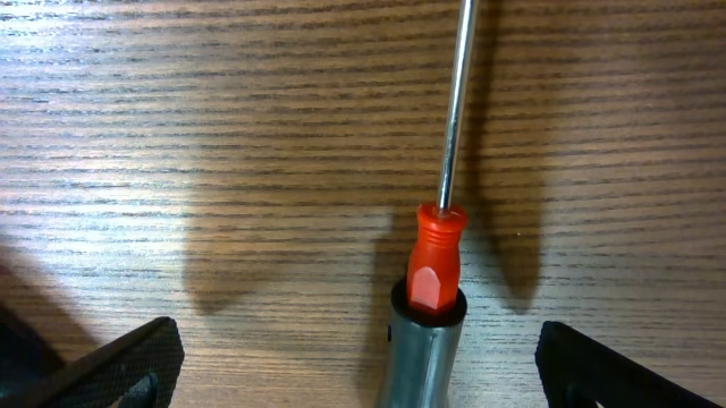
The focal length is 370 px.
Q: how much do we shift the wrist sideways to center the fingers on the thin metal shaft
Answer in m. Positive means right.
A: 0.02
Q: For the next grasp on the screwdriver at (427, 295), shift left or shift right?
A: right
